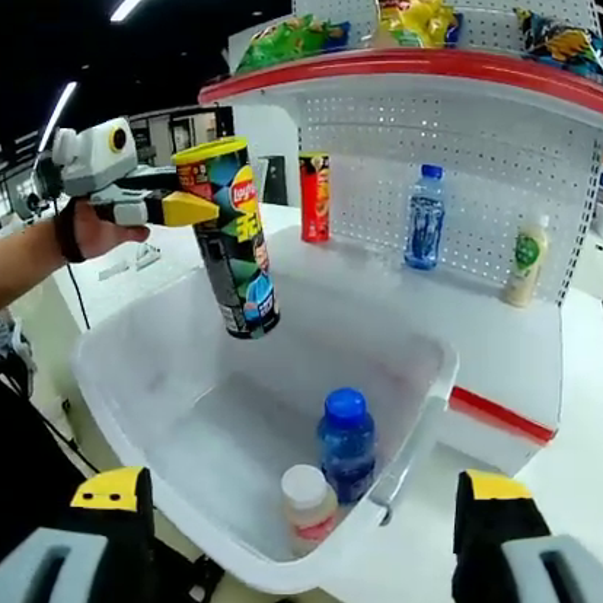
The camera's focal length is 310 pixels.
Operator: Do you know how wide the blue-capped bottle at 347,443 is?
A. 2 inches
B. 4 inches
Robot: A. 2 inches
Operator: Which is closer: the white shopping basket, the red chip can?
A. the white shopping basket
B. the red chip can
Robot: A. the white shopping basket
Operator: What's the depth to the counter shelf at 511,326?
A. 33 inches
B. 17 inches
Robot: B. 17 inches
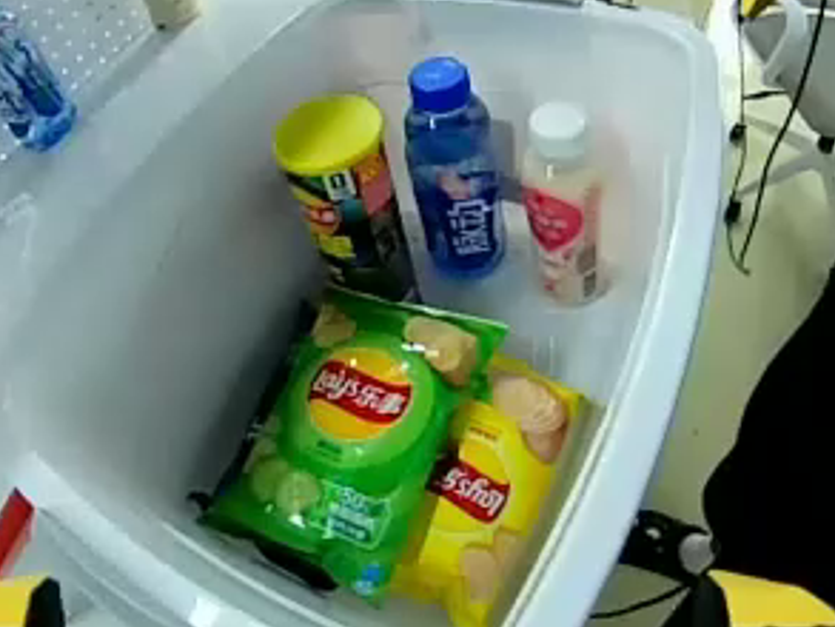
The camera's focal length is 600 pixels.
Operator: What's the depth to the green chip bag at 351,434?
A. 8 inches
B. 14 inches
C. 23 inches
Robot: B. 14 inches
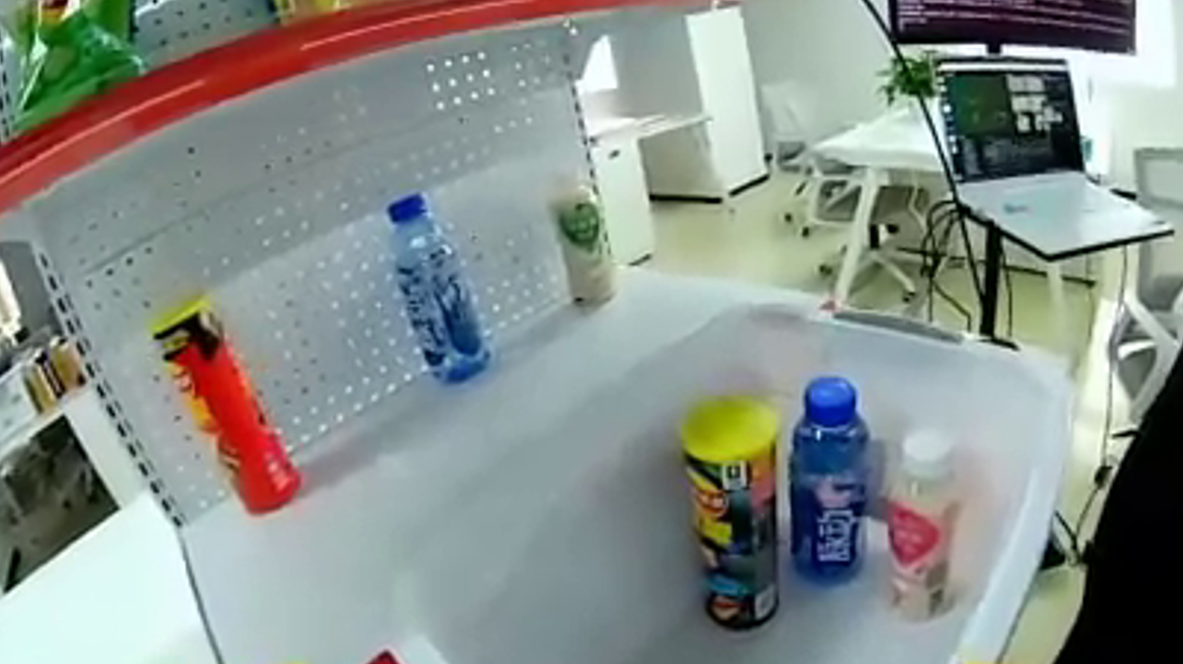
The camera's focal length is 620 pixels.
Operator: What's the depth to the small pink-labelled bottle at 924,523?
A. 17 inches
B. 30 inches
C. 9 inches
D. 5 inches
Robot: A. 17 inches
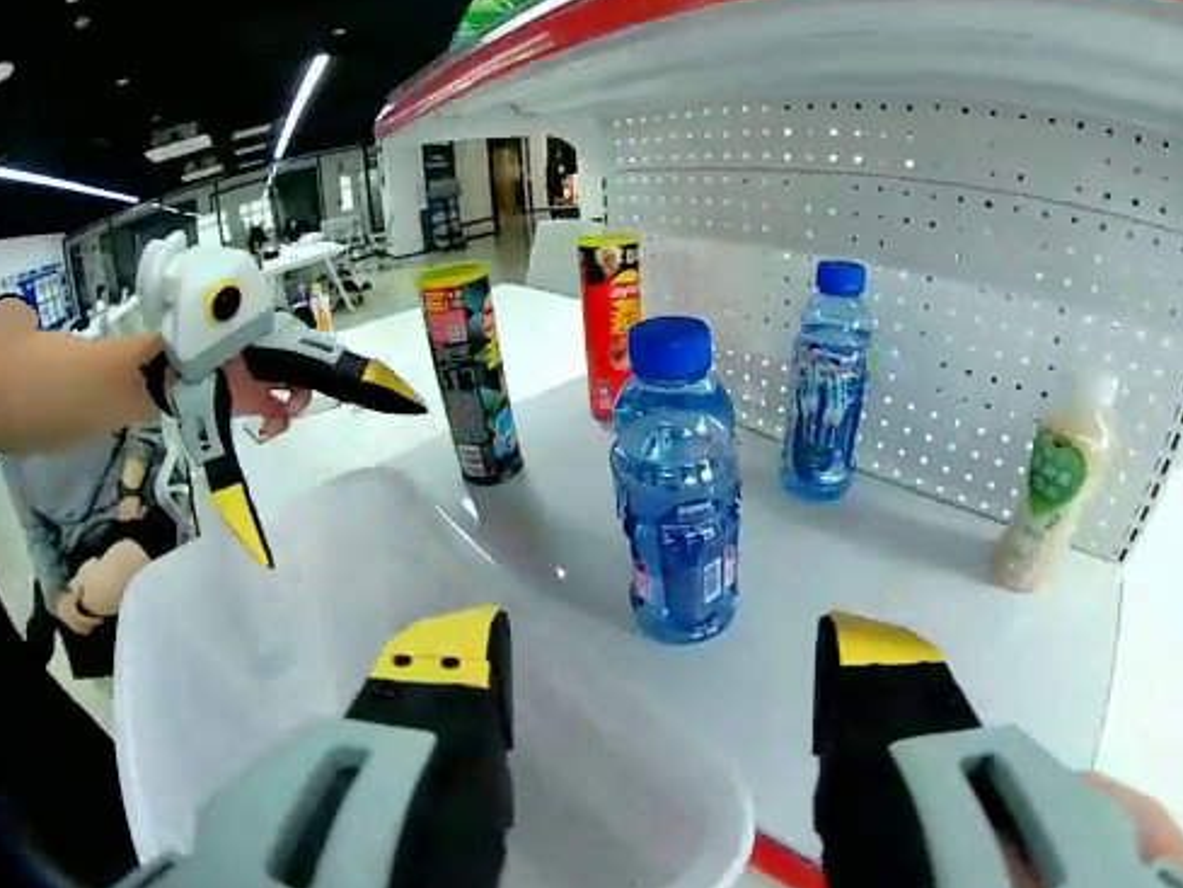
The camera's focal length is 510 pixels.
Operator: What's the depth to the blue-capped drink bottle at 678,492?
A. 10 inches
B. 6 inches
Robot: A. 10 inches
